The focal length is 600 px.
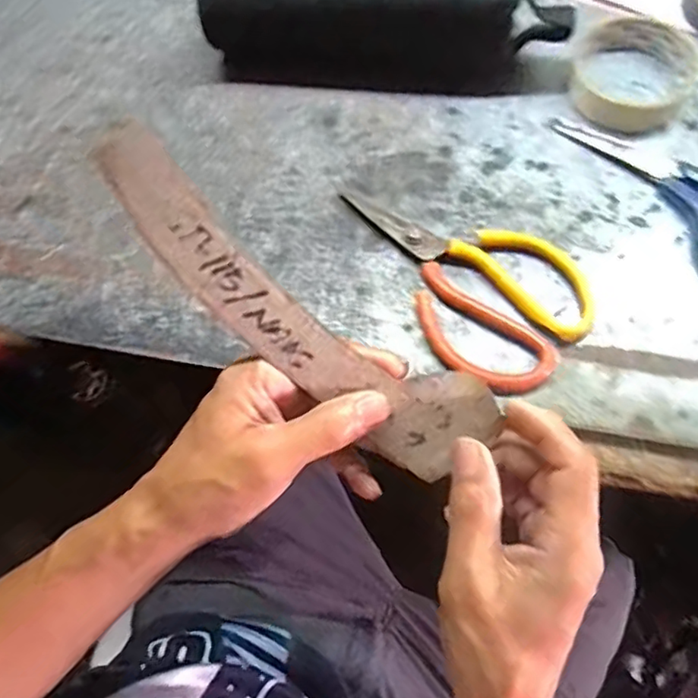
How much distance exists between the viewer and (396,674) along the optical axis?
464 mm

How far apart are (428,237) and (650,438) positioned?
18.0 cm

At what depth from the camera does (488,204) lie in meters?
0.401

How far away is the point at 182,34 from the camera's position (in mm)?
484

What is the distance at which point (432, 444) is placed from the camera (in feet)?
0.954

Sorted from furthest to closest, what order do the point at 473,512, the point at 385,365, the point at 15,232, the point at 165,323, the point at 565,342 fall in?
the point at 15,232 → the point at 165,323 → the point at 565,342 → the point at 385,365 → the point at 473,512

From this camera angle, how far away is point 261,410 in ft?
0.918

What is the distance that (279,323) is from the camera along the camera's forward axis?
274 millimetres

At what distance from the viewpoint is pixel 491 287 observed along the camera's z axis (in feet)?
1.236

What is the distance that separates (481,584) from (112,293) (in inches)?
11.68

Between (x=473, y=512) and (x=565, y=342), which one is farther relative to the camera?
(x=565, y=342)

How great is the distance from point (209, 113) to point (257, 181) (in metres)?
0.073

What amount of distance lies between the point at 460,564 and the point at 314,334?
0.392ft

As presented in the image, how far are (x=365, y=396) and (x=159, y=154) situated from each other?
13.5cm

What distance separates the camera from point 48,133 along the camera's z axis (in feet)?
1.518

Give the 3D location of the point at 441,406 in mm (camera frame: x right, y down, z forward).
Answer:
(44, 28, 283)

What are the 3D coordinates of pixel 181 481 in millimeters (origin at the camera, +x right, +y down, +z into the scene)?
(-75, 60, 274)

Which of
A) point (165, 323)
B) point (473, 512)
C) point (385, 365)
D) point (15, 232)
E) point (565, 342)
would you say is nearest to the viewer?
point (473, 512)

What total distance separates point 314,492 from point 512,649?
0.346 meters

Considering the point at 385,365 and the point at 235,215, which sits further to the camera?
the point at 235,215

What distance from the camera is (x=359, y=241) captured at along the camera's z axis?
40.3 cm

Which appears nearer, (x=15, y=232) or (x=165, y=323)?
(x=165, y=323)

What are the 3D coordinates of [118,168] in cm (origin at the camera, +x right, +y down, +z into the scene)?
(-9.4, -7.4, 25.5)
